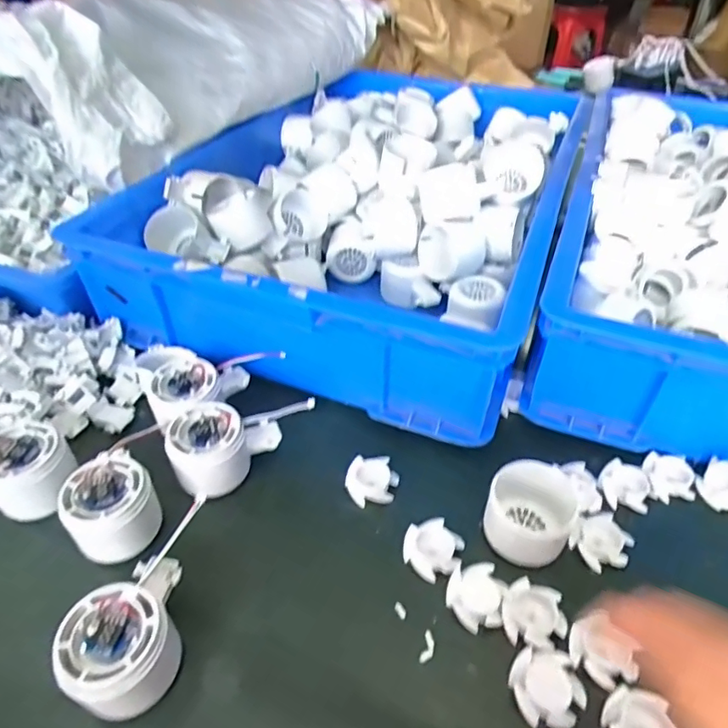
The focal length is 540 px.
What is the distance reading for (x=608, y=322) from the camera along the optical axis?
0.396 m

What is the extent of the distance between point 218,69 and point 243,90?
3.5 cm

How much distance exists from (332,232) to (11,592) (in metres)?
0.453

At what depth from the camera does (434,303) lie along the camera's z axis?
56.7cm

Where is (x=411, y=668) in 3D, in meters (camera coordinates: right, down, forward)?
(0.030, 0.189, 0.337)

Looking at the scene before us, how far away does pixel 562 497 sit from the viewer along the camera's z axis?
382 mm

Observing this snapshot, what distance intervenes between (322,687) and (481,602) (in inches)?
4.43

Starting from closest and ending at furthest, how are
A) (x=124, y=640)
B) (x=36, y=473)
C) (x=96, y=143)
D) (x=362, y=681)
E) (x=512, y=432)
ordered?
(x=124, y=640) → (x=362, y=681) → (x=36, y=473) → (x=512, y=432) → (x=96, y=143)

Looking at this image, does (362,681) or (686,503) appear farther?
(686,503)

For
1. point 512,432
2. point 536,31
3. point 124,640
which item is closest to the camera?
point 124,640

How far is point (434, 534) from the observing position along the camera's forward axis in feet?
1.281

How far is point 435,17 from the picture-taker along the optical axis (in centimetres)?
79.4

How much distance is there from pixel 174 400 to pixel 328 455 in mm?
132

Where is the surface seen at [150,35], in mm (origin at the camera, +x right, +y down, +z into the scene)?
(-239, -368, 606)

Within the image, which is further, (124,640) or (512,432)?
(512,432)

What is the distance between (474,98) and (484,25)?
225 mm

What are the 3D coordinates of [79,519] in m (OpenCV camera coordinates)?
(-0.186, 0.102, 0.353)

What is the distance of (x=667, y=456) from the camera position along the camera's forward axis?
1.432 feet

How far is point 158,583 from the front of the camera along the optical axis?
0.335 m

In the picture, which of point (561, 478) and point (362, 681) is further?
point (561, 478)

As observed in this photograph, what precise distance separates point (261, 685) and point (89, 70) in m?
0.569

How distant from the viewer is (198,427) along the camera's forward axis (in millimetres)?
415

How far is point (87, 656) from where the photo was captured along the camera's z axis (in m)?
0.292
